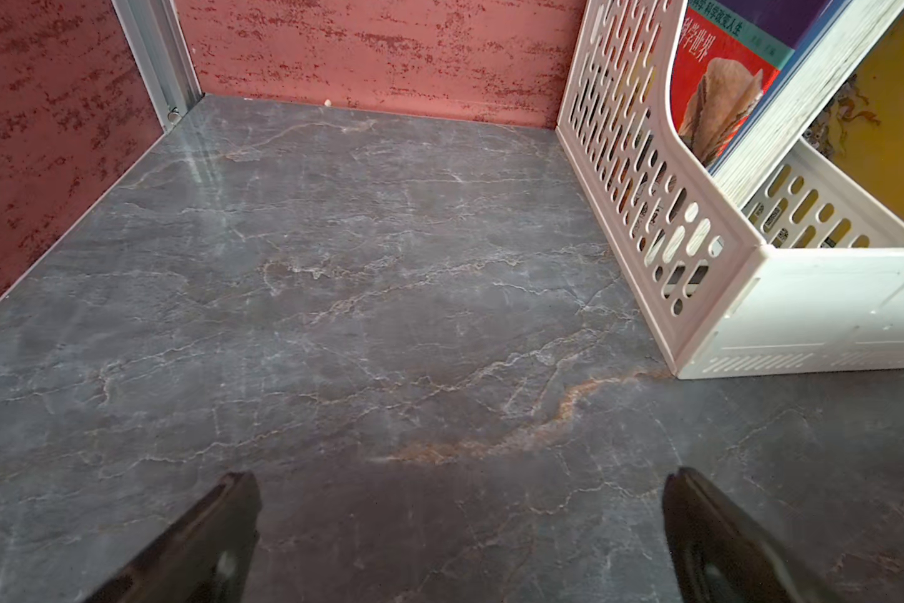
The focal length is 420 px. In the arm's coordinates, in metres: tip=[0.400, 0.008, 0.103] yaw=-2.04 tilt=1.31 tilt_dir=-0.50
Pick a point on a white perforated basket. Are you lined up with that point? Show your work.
White perforated basket: pixel (850, 297)
Going straight down, the gripper lands at: (437, 592)
Gap right in the image ≈ 0.187 m
Gap up in the image ≈ 0.095 m
Image right, in the arm's axes = (cos(yaw), sin(yaw)) = (cos(-2.04), sin(-2.04)) = (-0.452, -0.892)
Image up, in the arm's axes = (-sin(yaw), cos(yaw)) = (0.892, -0.452)
Move = gap right · image right + gap up · image up = 0.187 · (-0.452, -0.892) + 0.095 · (0.892, -0.452) = (0.000, -0.210) m
Target = tip + move = (0.400, 0.008) + (0.000, -0.210) = (0.400, -0.202) m
Length of the move = √(0.000² + (-0.210)²) = 0.210 m
Lined up (within 0.02 m)? 0.210 ≥ 0.02, so no
